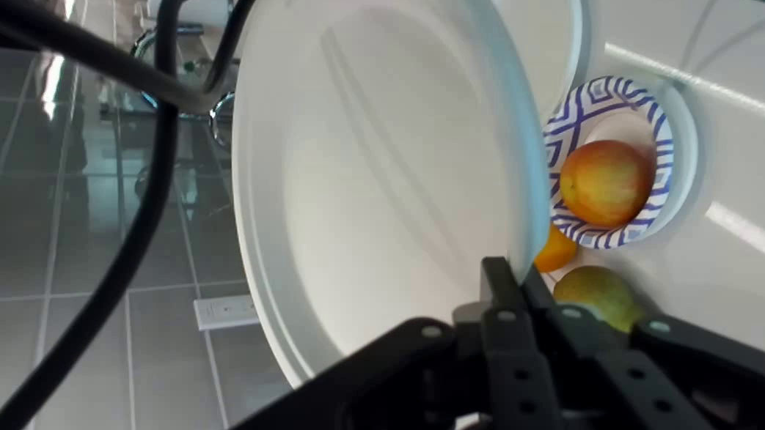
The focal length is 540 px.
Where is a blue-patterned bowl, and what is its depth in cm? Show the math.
Location: (607, 111)
Edges: (603, 77), (618, 246)
Apparent size = sqrt((618 - 603)**2 + (246 - 77)**2) = 170 px
True size ~ 15.8 cm
Depth = focal length * true size / apparent size = 540 * 15.8 / 170 = 50.2 cm
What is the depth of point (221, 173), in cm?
124.7
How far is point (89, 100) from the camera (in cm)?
152.9
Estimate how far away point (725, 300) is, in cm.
42.0
